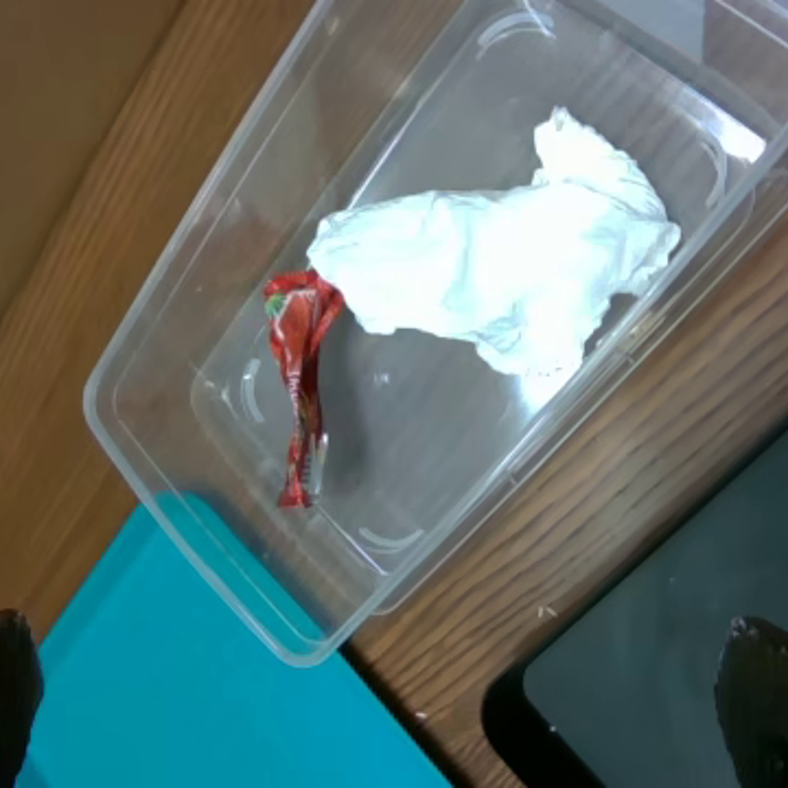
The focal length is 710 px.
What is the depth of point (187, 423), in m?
0.464
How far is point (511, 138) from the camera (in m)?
0.372
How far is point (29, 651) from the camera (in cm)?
9.6
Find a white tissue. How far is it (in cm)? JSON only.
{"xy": [491, 270], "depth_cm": 34.0}
